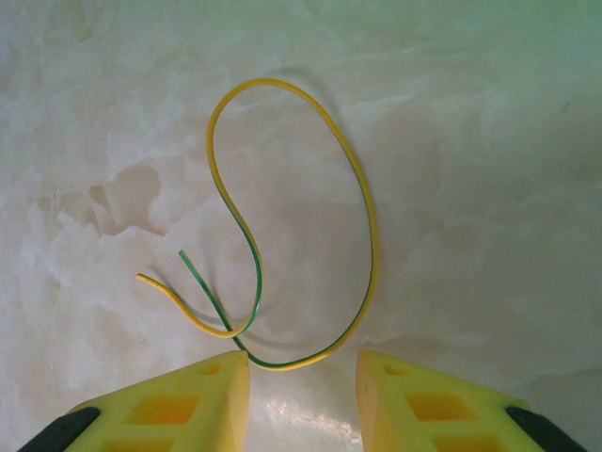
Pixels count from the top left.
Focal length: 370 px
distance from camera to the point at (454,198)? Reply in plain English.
Roughly 92 mm from the viewpoint.
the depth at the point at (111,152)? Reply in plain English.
That's 147 mm.
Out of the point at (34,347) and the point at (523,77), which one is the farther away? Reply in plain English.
The farther one is the point at (34,347).
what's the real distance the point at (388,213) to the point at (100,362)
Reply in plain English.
I get 127 mm.
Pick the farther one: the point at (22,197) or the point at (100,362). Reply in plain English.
I'd go with the point at (22,197).
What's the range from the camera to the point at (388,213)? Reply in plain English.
It's about 99 mm away.
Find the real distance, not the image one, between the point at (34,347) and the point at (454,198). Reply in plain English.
The distance is about 185 mm.
